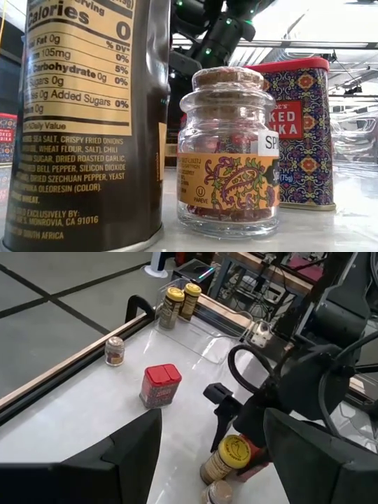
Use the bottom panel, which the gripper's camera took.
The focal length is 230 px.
Query: After a 80 mm push forward along its pointing axis, is the end effector still shy of the small cork-topped jar at pixel (x=215, y=492)? Reply YES or NO.
Result: YES
Query: Where is the red tin at pixel (x=250, y=473) relative to my fingertips, in my own frame? [millimeters] Roughly is fine. Tell me briefly.
Result: Go 86 mm to the right, 227 mm down and 214 mm forward.
Query: Test item: indicate whether the small cork-topped jar at pixel (x=215, y=492) is located left or right of the gripper. Tell me briefly.
Result: Right, I think.
